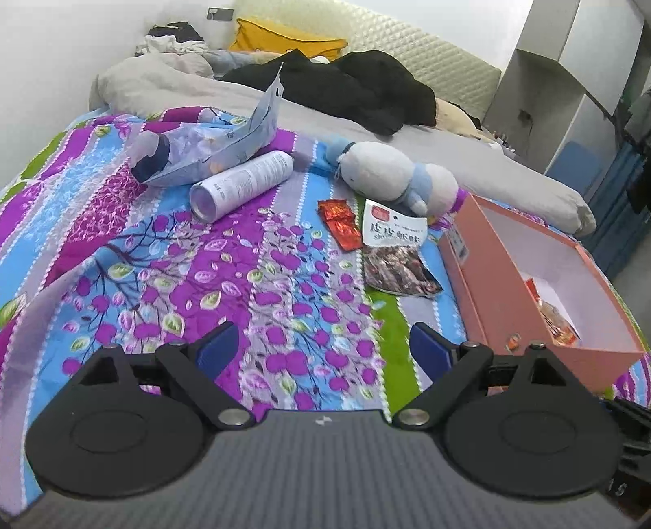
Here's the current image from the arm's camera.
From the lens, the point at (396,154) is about 20.3 inches away.
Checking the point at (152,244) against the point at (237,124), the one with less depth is the point at (152,244).
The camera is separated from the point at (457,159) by 31.2 inches.
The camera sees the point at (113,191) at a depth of 14.4 inches.
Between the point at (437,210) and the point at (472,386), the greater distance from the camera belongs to the point at (437,210).
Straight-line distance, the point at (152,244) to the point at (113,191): 5.9 inches.
